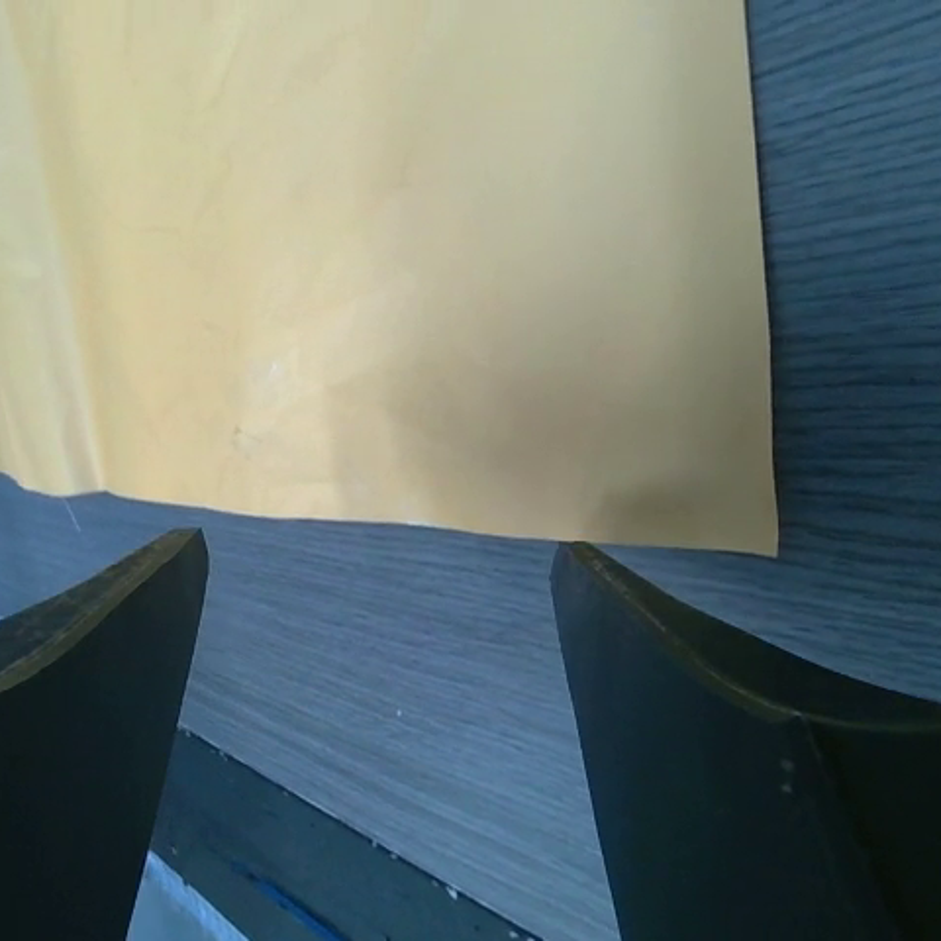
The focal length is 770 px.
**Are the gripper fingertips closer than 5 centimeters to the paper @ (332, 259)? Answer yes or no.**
No

